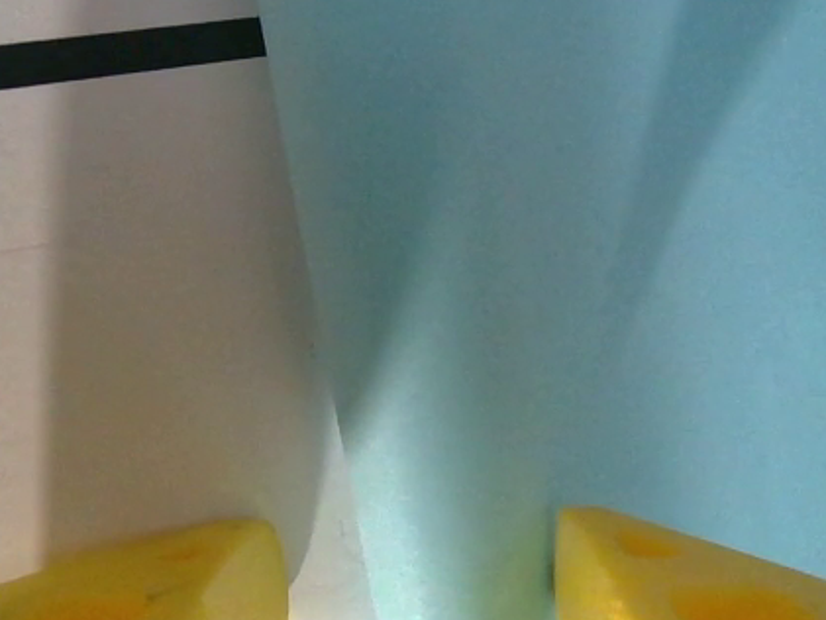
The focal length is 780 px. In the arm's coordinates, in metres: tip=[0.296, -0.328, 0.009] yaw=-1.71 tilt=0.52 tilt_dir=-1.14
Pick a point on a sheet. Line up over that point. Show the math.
Sheet: pixel (591, 175)
Where the gripper would land: (394, 531)
Error right in the image ≈ 0.027 m
Error up in the image ≈ 0.043 m
Image right, in the arm's axes = (cos(yaw), sin(yaw)) = (cos(-1.71), sin(-1.71)) = (-0.139, -0.990)
Image up, in the arm's axes = (-sin(yaw), cos(yaw)) = (0.990, -0.139)
Move = error right × image right + error up × image up = 0.027 × (-0.139, -0.990) + 0.043 × (0.990, -0.139) = (0.039, -0.033) m
New position = tip + move = (0.296, -0.328) + (0.039, -0.033) = (0.335, -0.361) m
Length of the move = √(0.039² + (-0.033)²) = 0.051 m
Lined up already (within 0.02 m)? 0.051 ≥ 0.02, so no
